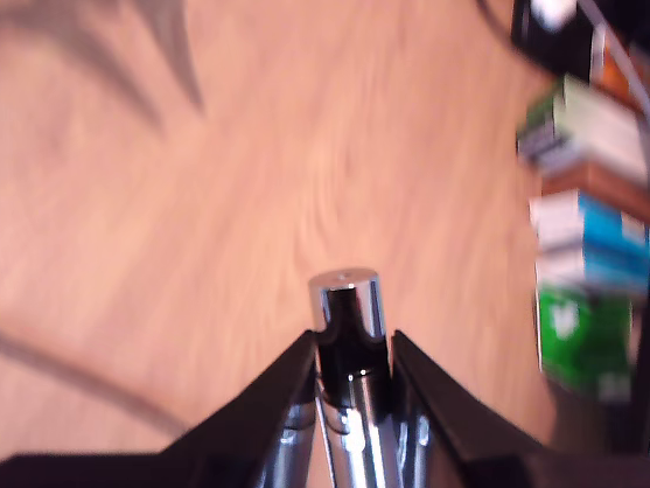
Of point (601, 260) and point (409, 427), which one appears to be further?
point (601, 260)

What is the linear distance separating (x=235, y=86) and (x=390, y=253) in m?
0.173

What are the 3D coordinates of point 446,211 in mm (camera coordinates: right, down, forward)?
(106, -28, 459)

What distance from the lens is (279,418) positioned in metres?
0.089

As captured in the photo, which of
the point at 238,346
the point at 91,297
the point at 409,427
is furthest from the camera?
the point at 238,346

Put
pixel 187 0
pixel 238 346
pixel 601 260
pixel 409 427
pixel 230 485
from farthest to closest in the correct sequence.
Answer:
pixel 601 260 > pixel 187 0 > pixel 238 346 > pixel 409 427 > pixel 230 485

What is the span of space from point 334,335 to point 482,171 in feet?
1.371

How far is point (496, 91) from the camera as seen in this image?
0.535m

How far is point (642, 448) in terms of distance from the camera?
0.317 metres

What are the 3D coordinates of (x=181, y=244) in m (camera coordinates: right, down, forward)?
(-0.092, 0.000, 0.345)

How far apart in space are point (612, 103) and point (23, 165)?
0.527 metres

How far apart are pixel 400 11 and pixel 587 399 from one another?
0.398 metres

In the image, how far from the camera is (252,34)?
1.356 ft

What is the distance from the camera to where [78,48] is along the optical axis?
348mm

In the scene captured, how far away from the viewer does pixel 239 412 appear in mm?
91

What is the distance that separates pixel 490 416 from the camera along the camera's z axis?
0.089 m

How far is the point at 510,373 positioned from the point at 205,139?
307mm

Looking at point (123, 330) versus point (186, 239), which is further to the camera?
point (186, 239)

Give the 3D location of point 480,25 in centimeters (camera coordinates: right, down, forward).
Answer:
(16.3, -23.0, 54.9)

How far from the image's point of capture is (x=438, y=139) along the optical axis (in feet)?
1.567

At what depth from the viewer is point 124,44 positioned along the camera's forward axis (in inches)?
14.28

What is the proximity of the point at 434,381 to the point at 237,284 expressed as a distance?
26.5 centimetres
